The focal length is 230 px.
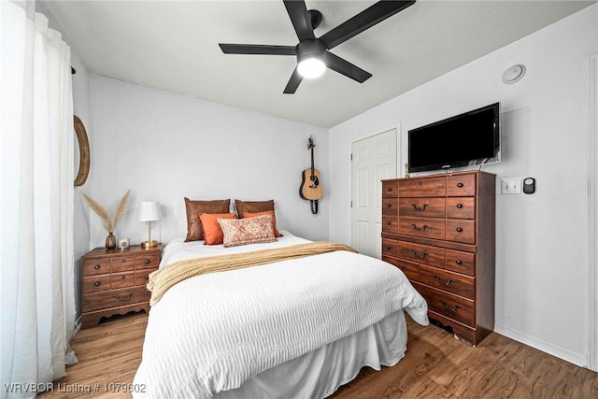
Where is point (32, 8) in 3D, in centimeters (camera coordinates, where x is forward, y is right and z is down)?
(128, -148, -106)

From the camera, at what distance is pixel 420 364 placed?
1615mm

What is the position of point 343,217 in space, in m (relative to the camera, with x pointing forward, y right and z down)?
(3.84, 0.74, 0.30)

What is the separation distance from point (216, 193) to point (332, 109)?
202cm

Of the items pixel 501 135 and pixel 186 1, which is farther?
pixel 501 135

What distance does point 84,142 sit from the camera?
2.30 metres

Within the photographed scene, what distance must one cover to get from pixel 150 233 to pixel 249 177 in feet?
4.62

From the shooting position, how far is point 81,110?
230 cm

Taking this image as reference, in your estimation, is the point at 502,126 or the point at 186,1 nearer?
the point at 186,1

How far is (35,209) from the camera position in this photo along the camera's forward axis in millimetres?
1397

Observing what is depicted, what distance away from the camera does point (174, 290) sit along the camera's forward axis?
122 centimetres

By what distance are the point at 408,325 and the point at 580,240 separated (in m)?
1.40

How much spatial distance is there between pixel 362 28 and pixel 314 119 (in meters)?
2.32

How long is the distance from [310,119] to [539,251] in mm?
3051

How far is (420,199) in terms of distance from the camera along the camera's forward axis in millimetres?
2203

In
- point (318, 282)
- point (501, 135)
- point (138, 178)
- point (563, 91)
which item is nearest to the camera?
point (318, 282)

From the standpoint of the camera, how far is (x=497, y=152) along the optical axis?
190cm

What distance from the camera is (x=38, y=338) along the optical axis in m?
1.38

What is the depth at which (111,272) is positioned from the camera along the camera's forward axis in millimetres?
2186

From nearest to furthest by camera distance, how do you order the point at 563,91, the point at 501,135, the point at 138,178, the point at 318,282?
the point at 318,282 → the point at 563,91 → the point at 501,135 → the point at 138,178

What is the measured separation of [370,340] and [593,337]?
1516mm

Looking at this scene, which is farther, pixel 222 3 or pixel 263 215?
pixel 263 215

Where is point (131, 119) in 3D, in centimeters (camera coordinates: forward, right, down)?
(267, -194, -93)
